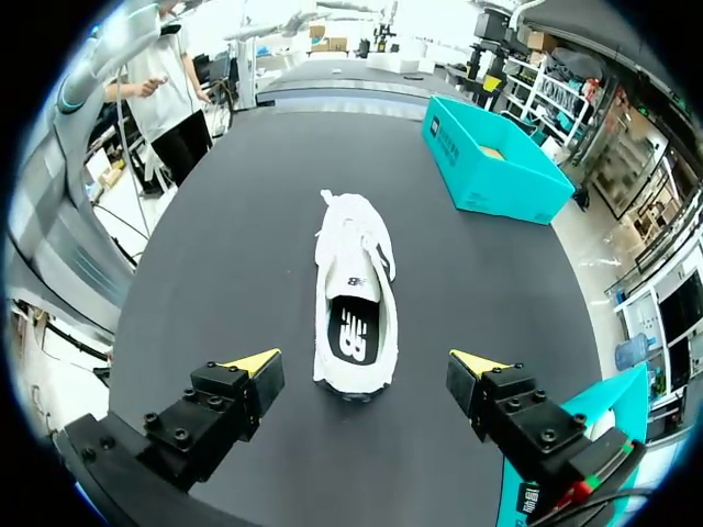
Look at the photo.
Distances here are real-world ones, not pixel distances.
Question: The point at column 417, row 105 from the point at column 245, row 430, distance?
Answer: ~132.6 cm

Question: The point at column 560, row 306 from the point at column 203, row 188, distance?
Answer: ~82.4 cm

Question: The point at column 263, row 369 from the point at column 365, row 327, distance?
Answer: ~17.6 cm

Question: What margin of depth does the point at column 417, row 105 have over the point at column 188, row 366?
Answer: 73.1 cm more distance.

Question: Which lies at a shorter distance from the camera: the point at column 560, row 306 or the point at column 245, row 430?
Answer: That's the point at column 245, row 430.

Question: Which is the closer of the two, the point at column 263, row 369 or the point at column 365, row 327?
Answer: The point at column 263, row 369 is closest.

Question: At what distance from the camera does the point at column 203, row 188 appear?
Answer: 41.6 cm, roughly.

